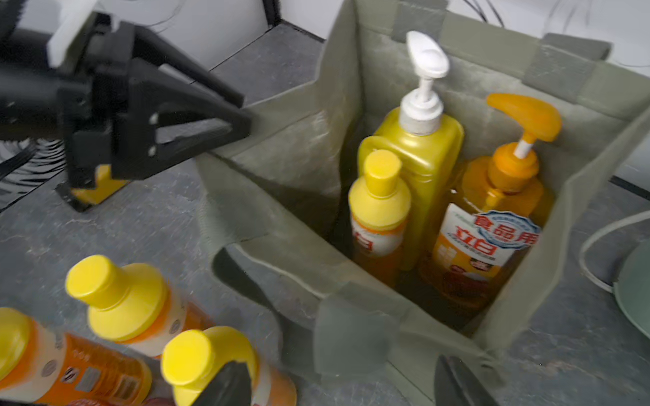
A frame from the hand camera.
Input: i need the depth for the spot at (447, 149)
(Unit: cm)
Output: 28.9cm
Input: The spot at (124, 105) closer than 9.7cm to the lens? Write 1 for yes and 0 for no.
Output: 0
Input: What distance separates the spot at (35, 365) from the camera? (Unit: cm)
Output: 27.5cm
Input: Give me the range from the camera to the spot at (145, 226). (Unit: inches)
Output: 21.2in
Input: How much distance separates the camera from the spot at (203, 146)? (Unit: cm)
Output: 22.9cm
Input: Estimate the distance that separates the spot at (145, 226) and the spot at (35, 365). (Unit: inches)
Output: 11.1in
